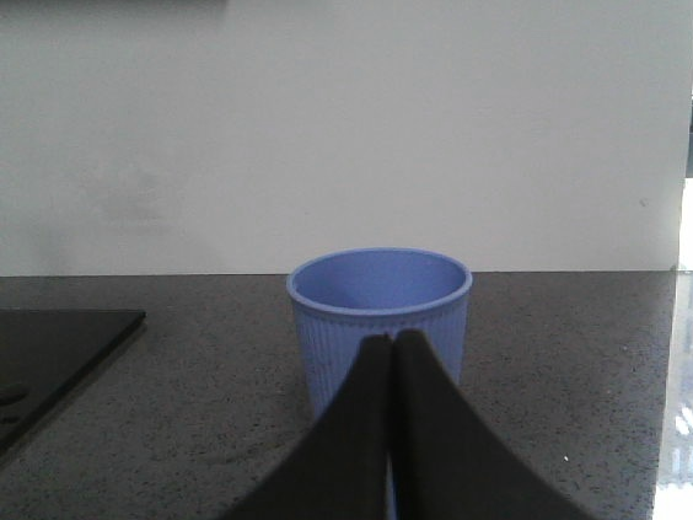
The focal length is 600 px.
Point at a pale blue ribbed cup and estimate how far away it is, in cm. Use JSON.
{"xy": [353, 294], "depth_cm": 31.0}
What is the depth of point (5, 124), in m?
0.570
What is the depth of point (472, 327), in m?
0.465
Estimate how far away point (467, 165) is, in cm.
56.2
